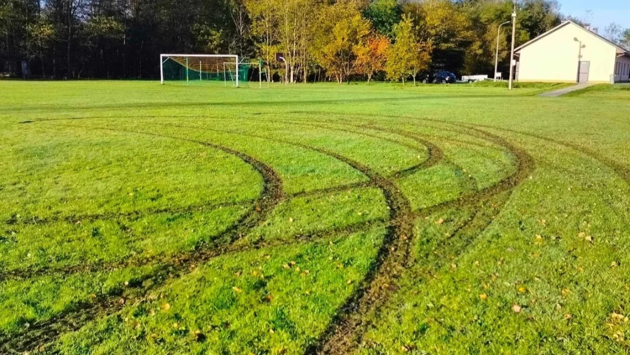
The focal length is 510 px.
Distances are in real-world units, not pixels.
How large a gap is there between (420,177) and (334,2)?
208 feet

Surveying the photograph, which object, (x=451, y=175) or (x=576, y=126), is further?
(x=576, y=126)

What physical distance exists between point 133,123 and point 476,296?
1419 centimetres

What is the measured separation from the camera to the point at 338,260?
17.6ft

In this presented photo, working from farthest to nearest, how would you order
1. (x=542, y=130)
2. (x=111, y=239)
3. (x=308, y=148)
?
(x=542, y=130), (x=308, y=148), (x=111, y=239)

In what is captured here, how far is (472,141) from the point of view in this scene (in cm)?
1362

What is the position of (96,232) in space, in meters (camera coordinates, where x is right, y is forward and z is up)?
(-2.65, 6.19, -0.67)

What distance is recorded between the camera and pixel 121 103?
2388cm

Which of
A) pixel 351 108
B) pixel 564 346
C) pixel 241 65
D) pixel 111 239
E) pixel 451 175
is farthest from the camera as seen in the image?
pixel 241 65

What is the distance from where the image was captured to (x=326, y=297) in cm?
454

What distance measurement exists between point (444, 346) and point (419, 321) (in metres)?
0.37

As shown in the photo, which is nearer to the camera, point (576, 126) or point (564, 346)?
point (564, 346)

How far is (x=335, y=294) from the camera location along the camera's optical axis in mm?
4594

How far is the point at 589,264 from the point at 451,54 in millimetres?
72792

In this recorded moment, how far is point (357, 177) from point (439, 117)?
35.8 feet

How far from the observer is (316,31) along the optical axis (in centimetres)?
6075

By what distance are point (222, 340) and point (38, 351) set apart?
1.34 meters

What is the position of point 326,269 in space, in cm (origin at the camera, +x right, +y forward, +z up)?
(11, 516, -93)

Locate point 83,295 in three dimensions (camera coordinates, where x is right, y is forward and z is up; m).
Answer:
(-2.07, 4.58, -1.06)

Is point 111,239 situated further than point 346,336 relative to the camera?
Yes

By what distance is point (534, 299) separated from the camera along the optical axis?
14.8ft

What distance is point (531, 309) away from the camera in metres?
4.33

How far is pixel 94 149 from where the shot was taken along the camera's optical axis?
11.6m
